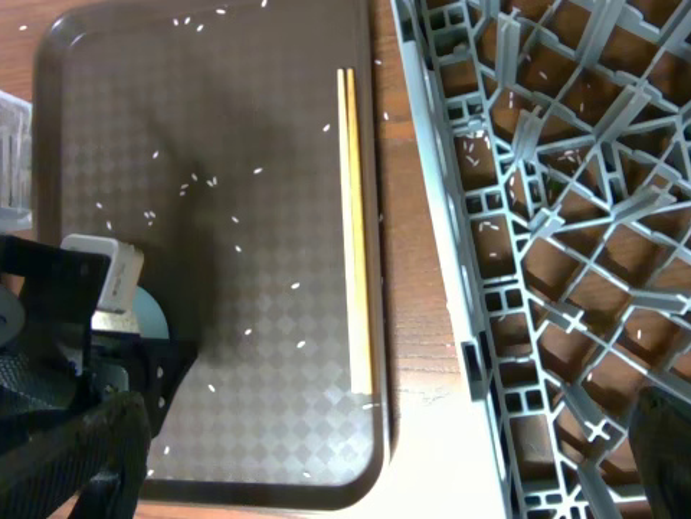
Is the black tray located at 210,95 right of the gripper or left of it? left
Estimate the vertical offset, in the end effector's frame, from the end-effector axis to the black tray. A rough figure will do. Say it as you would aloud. thirty-three millimetres up
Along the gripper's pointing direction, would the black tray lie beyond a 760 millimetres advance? no
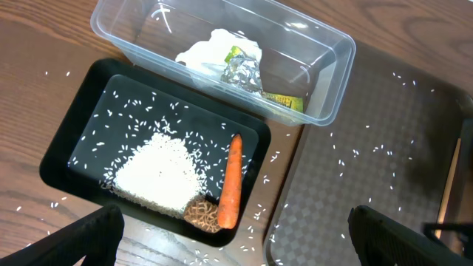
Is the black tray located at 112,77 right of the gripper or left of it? left
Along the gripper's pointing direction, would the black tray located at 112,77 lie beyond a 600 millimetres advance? no
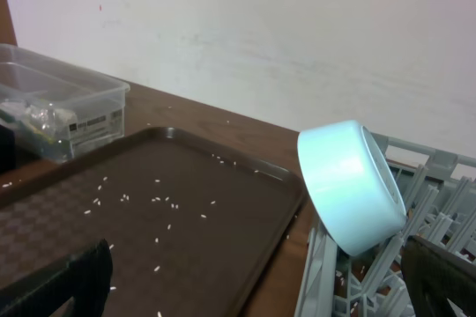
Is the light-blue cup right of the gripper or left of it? right
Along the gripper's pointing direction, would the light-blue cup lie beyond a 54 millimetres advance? yes
